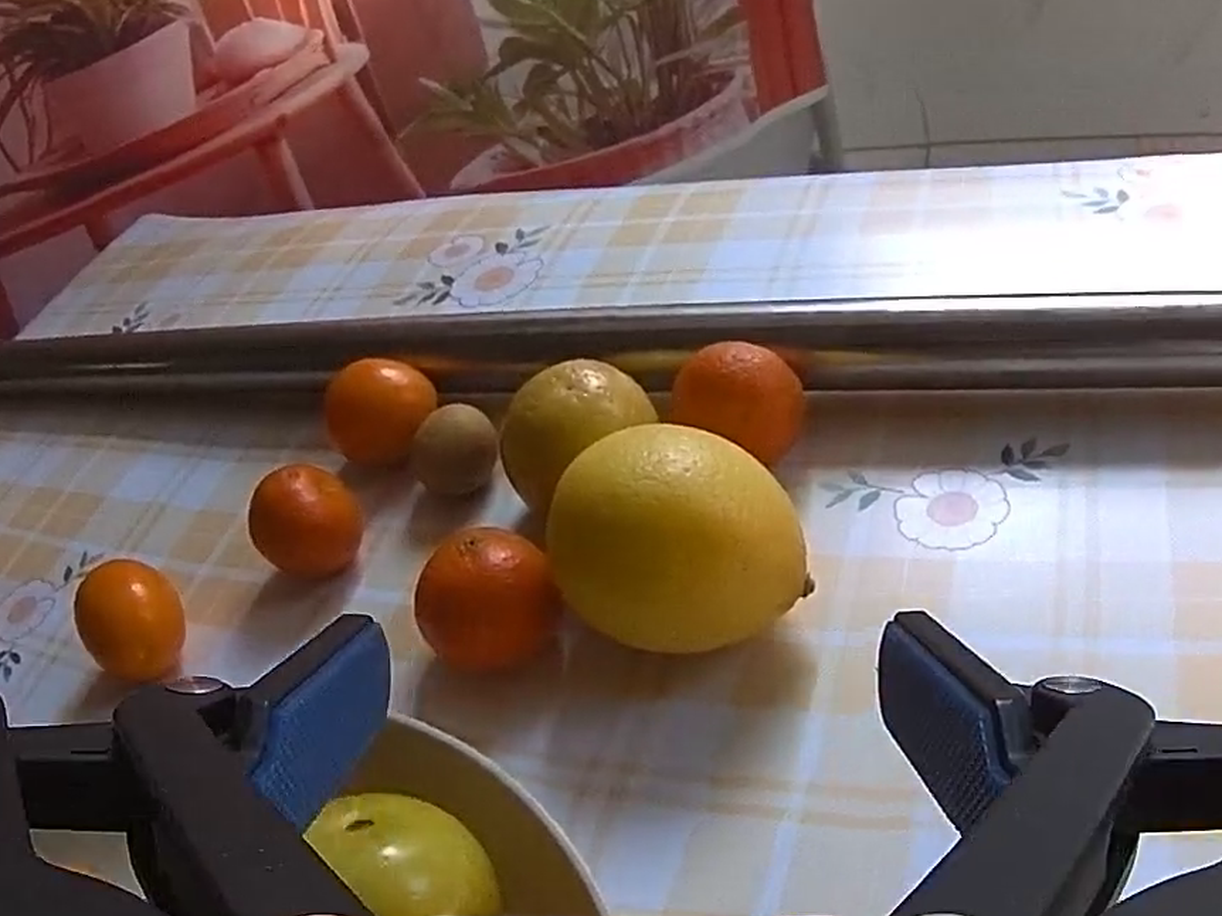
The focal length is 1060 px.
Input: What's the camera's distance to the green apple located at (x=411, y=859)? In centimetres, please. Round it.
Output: The green apple located at (x=411, y=859) sits about 18 cm away.
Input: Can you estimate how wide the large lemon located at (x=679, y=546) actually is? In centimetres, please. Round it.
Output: About 6 cm across.
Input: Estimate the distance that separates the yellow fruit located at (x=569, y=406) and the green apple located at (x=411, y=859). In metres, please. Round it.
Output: About 0.14 m apart.
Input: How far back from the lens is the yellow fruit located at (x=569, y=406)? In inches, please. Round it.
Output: Depth: 11 in.
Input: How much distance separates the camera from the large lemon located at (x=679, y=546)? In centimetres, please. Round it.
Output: Looks like 23 cm.
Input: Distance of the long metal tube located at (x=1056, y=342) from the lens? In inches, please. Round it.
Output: The long metal tube located at (x=1056, y=342) sits about 11 in away.
